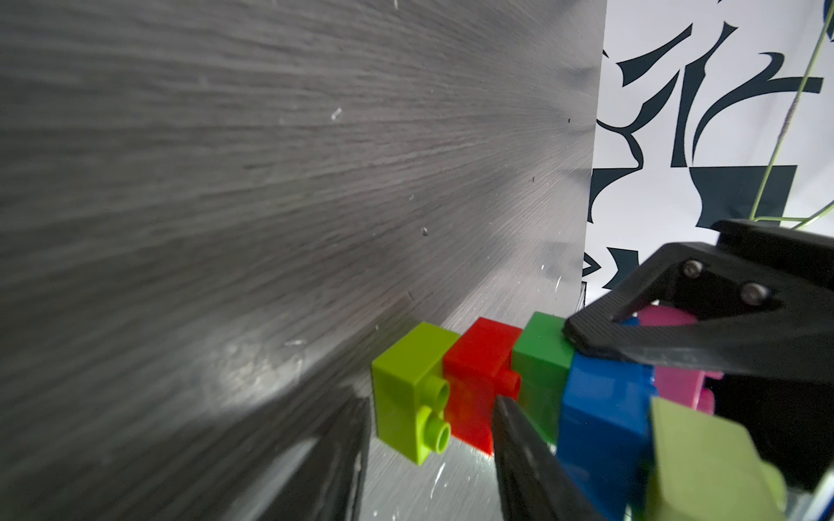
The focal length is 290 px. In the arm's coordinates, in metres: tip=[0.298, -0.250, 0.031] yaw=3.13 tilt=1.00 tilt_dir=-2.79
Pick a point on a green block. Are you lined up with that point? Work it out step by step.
Green block: at (415, 361)
Spot straight below the gripper: (424, 415)
Offset right in the image ≈ 0.002 m
Offset up in the image ≈ 0.016 m
Image right, in the arm's axes = (cos(yaw), sin(yaw)) = (cos(3.13), sin(3.13)) = (-1.000, 0.012)
Image up, in the arm's axes = (-sin(yaw), cos(yaw)) = (-0.012, -1.000)
Move = offset right * image right + offset up * image up = 0.002 * (-1.000, 0.012) + 0.016 * (-0.012, -1.000) = (-0.002, -0.016) m
New position = tip + move = (0.298, -0.250) + (-0.002, -0.016) = (0.296, -0.266) m
Length of the move = sqrt((-0.002)^2 + (-0.016)^2) = 0.016 m
Lined up (within 0.02 m)? 0.016 < 0.02, so yes
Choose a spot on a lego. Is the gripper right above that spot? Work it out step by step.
Lego: at (481, 357)
Spot straight below the gripper: (424, 415)
Offset right in the image ≈ 0.014 m
Offset up in the image ≈ 0.017 m
Image right, in the arm's axes = (cos(yaw), sin(yaw)) = (cos(3.13), sin(3.13)) = (-1.000, 0.012)
Image up, in the arm's axes = (-sin(yaw), cos(yaw)) = (-0.012, -1.000)
Move = offset right * image right + offset up * image up = 0.014 * (-1.000, 0.012) + 0.017 * (-0.012, -1.000) = (-0.014, -0.017) m
New position = tip + move = (0.298, -0.250) + (-0.014, -0.017) = (0.284, -0.267) m
Length of the move = sqrt((-0.014)^2 + (-0.017)^2) = 0.022 m
Lined up (within 0.02 m)? 0.022 >= 0.02, so no
